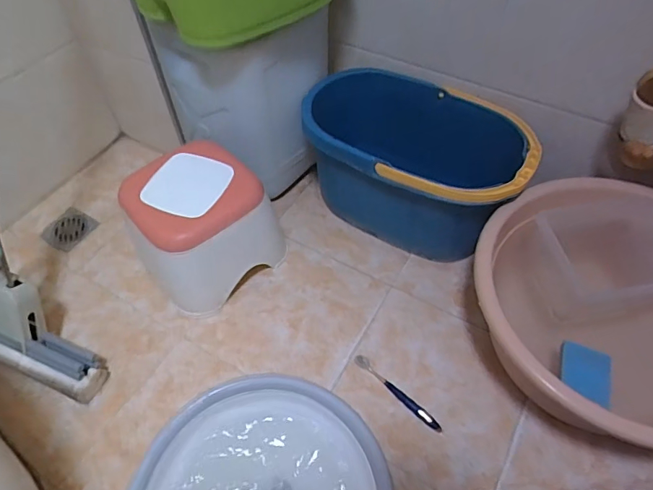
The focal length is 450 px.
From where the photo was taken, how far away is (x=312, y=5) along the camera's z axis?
75.6 centimetres

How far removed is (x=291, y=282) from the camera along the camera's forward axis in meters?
0.914

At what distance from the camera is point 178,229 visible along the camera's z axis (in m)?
0.772

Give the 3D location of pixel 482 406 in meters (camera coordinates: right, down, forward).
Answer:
(0.259, 0.268, 0.751)

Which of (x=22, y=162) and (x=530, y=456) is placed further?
(x=22, y=162)

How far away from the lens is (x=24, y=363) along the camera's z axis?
0.761m

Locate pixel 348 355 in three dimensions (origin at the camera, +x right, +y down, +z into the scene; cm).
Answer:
(4.0, 19.8, 81.2)

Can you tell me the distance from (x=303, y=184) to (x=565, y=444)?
0.733 m

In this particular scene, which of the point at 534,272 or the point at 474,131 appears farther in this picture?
the point at 474,131

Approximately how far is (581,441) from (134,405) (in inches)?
29.23

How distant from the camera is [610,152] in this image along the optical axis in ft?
2.675

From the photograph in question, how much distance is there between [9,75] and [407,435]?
103.4 cm

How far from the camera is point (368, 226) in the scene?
0.966 metres

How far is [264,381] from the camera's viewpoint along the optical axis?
67.1 cm

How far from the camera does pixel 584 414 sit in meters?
0.589

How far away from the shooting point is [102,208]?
104.6 cm

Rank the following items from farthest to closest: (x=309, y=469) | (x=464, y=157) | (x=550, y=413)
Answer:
1. (x=464, y=157)
2. (x=550, y=413)
3. (x=309, y=469)

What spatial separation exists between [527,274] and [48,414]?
856 millimetres

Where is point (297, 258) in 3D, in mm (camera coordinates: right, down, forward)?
(-61, 28, 946)

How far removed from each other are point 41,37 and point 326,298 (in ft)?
2.602

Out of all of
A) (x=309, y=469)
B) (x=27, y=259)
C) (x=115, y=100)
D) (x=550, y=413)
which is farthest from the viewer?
(x=115, y=100)

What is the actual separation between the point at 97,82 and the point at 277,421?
2.891ft

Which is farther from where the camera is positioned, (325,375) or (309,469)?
(325,375)
